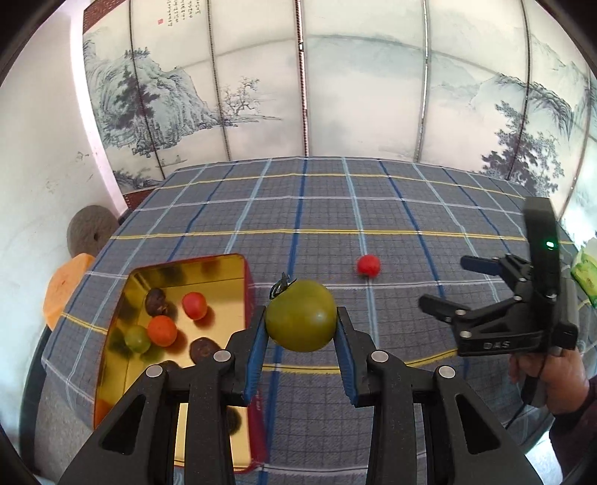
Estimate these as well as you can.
**Quick one: depth of the large green tomato located at (301, 315), in cm?**
10.0

**Width of the large green tomato located at (301, 315) please. I need it in cm.**
3.4

